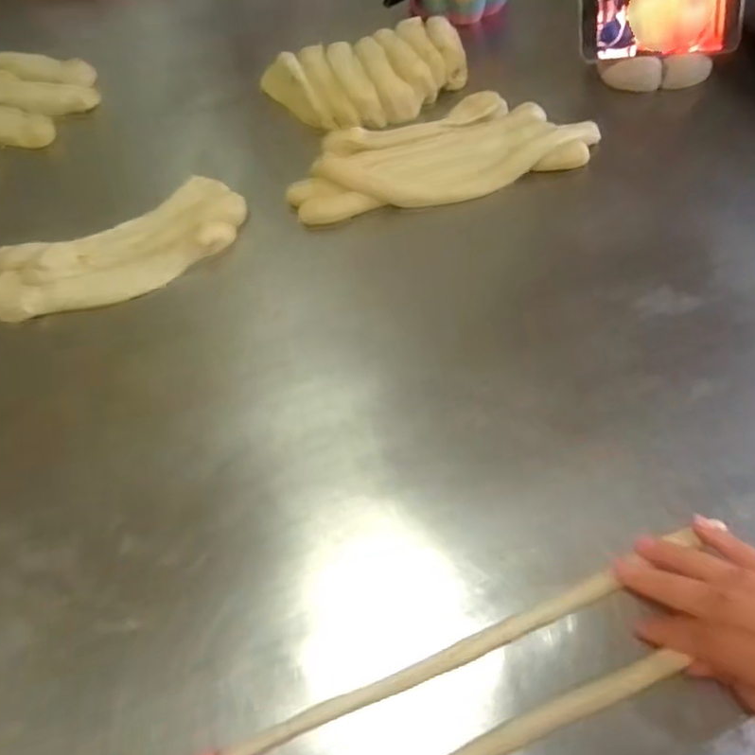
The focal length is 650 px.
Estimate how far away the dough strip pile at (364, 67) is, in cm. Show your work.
Edge pixels: (268, 96), (462, 44)
Physical span ~ 20.3 cm
Span in pixels = sqrt((462 - 268)**2 + (96 - 44)**2) = 201 px
Depth = focal length * physical span / span in pixels = 650 * 20.3 / 201 = 65.6 cm
